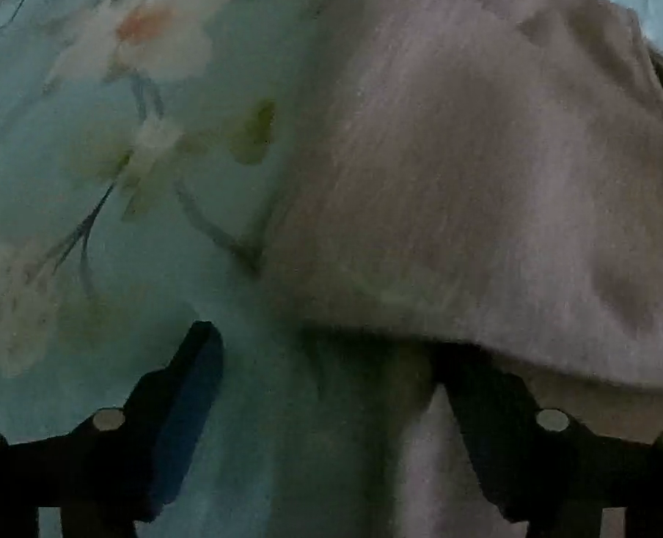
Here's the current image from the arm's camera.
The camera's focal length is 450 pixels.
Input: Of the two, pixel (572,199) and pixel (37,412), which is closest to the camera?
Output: pixel (37,412)
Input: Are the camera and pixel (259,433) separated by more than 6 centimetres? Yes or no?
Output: yes
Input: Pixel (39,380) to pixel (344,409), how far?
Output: 8.6 centimetres
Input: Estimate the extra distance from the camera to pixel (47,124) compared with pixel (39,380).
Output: 4.4 centimetres
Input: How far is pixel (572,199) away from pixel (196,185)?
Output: 12.6 centimetres
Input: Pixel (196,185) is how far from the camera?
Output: 14.6 centimetres
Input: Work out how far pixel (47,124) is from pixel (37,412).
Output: 11.4 centimetres
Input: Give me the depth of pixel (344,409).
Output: 11.7 centimetres
